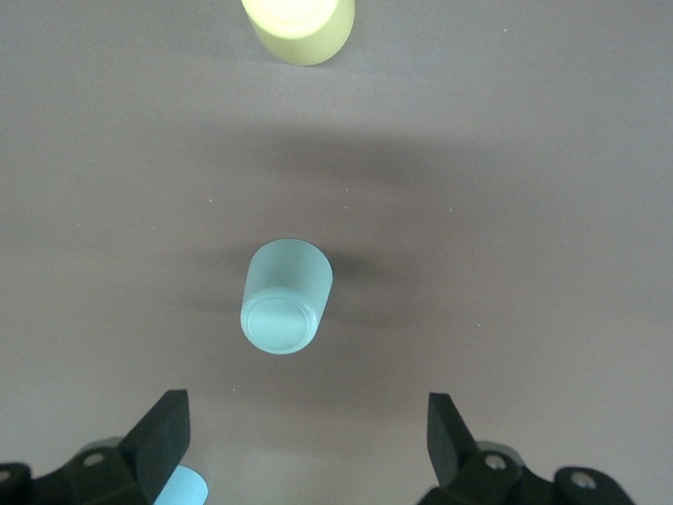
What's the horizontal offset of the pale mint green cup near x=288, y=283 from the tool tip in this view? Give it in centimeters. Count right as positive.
-2.5
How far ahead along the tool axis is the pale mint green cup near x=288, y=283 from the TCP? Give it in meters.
0.137
